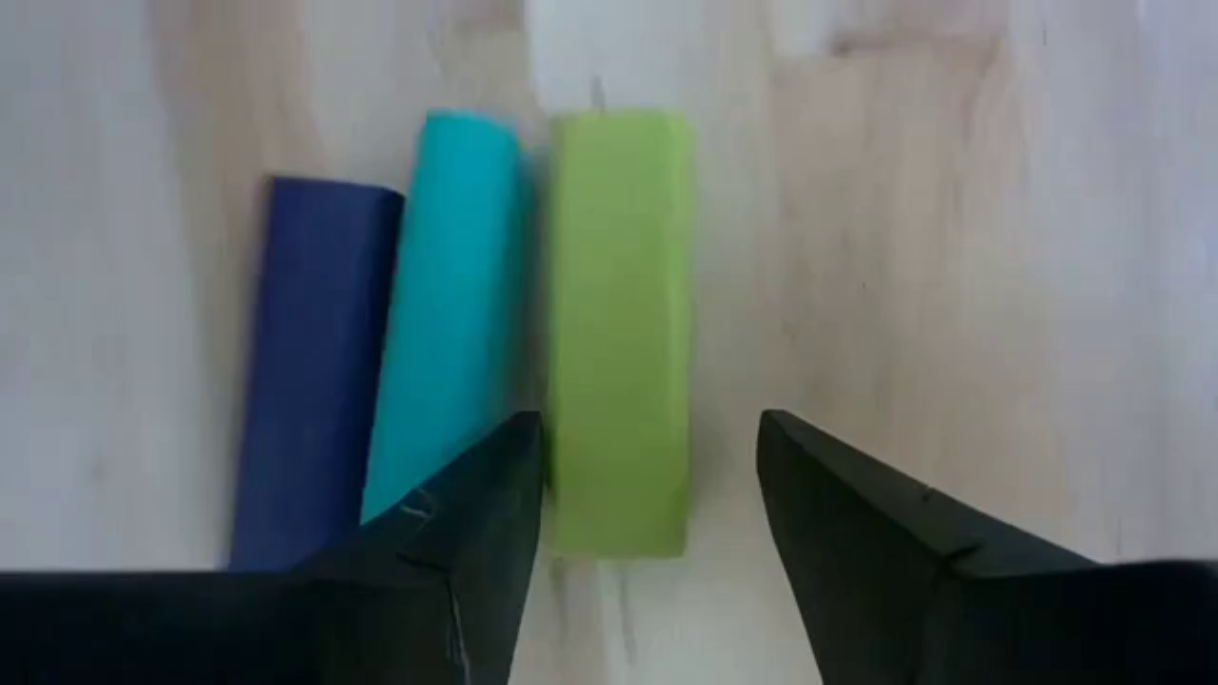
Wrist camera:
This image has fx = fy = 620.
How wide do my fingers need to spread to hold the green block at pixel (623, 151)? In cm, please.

About 2.3cm across.

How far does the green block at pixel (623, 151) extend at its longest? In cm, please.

close to 7.2cm

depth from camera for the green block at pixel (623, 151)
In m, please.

Around 0.100m.

